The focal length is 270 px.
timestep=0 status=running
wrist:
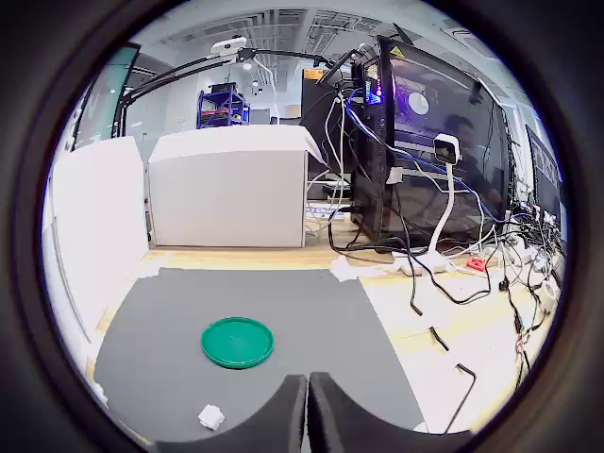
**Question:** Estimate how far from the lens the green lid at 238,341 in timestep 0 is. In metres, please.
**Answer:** 0.275 m

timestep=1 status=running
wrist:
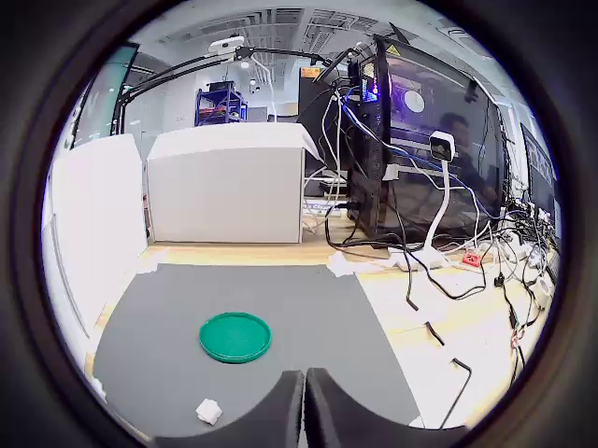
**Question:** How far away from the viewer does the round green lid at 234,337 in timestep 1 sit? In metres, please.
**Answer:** 0.272 m

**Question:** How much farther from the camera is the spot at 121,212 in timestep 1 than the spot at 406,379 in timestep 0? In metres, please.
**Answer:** 0.153 m

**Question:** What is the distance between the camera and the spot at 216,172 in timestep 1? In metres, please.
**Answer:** 0.460 m

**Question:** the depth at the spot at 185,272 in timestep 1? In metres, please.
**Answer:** 0.406 m

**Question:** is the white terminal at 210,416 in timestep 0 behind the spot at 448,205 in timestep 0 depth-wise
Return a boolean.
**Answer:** false

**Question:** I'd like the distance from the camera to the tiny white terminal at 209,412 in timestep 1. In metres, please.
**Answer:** 0.146 m

